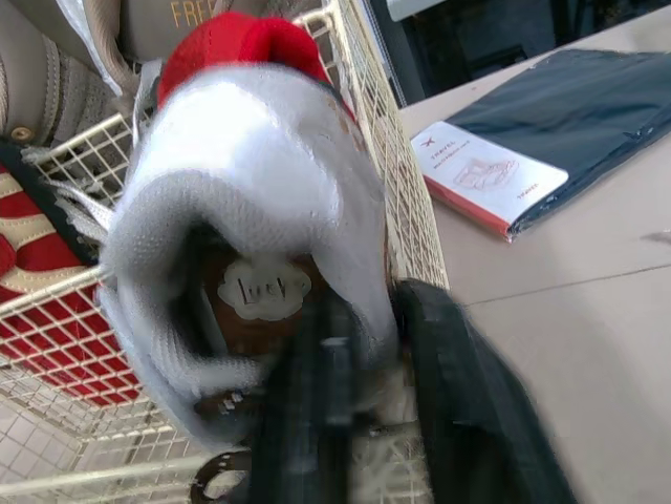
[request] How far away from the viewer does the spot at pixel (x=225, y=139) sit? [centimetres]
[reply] 6.4 centimetres
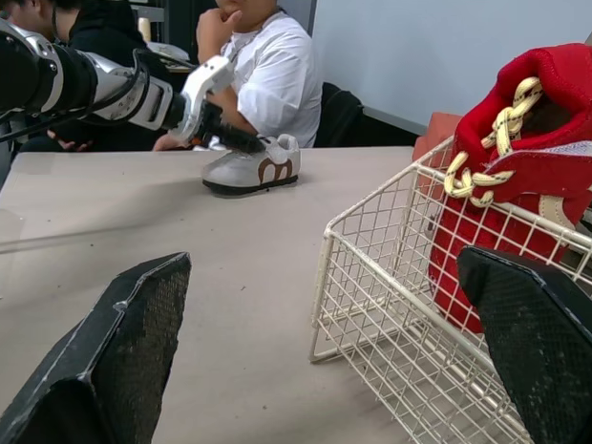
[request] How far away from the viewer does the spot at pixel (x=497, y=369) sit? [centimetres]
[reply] 8.5 centimetres
